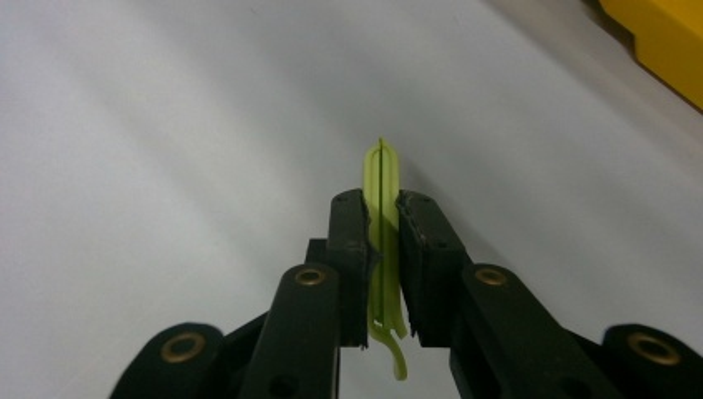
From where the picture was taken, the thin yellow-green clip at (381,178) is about 0.08 m away.
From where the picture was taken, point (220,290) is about 0.14 m away.
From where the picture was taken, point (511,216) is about 0.14 m away.
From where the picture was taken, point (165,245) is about 0.14 m away.
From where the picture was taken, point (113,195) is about 0.15 m away.
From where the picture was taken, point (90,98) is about 0.15 m away.
